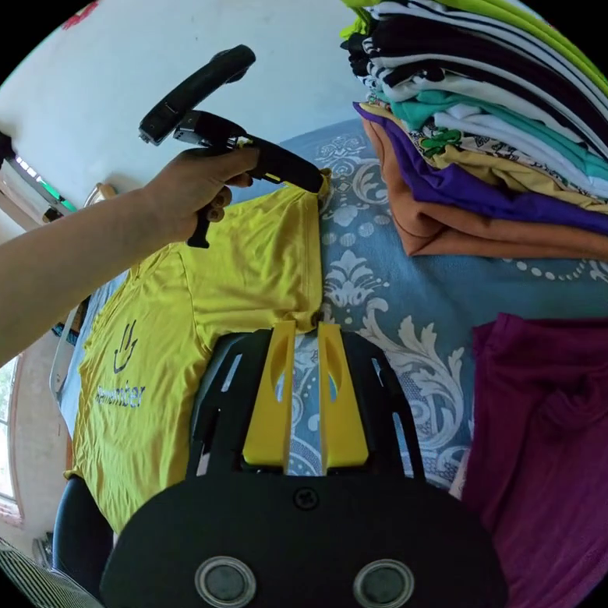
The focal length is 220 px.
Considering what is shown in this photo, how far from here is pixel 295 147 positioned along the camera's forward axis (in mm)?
641

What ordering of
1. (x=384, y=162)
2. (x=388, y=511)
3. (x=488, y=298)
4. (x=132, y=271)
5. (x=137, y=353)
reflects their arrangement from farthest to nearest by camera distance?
1. (x=132, y=271)
2. (x=137, y=353)
3. (x=384, y=162)
4. (x=488, y=298)
5. (x=388, y=511)

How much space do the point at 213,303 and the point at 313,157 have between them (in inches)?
19.14

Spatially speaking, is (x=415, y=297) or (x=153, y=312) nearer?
(x=415, y=297)

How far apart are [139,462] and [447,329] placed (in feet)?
1.855

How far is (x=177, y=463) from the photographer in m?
0.247

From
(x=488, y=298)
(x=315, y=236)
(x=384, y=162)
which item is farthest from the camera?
(x=315, y=236)

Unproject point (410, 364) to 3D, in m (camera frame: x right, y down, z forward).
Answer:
(0.112, 0.061, 0.207)

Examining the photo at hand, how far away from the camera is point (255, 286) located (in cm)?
36.5

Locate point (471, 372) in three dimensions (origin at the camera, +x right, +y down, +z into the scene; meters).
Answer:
(0.170, 0.065, 0.174)

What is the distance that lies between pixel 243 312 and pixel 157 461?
31.8 cm

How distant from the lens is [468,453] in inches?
5.45

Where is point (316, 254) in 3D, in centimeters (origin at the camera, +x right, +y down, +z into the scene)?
(2.0, -7.8, 34.2)

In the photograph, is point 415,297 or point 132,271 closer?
point 415,297

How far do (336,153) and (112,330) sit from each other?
0.975 m

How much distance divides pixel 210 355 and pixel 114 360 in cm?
53.6

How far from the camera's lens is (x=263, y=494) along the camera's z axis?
40 millimetres

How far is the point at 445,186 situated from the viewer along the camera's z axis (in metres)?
0.171

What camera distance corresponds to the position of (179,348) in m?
0.380

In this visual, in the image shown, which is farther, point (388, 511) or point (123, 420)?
point (123, 420)

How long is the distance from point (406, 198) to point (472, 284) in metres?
0.128

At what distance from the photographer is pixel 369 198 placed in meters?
0.367

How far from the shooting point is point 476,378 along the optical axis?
0.483 ft
